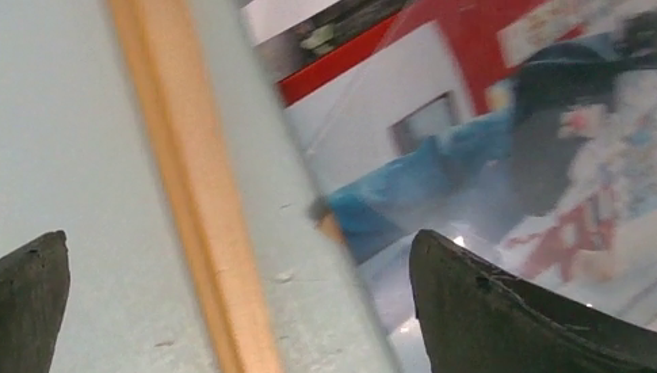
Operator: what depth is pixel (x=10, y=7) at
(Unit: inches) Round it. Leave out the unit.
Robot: 6
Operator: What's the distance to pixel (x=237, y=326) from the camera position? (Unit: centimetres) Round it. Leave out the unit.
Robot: 22
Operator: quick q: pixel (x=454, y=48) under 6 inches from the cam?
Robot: Nope.
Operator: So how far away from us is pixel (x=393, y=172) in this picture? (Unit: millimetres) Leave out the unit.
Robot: 246
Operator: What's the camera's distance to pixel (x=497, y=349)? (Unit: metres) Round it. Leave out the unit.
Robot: 0.10
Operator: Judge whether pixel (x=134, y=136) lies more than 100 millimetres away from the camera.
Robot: Yep.
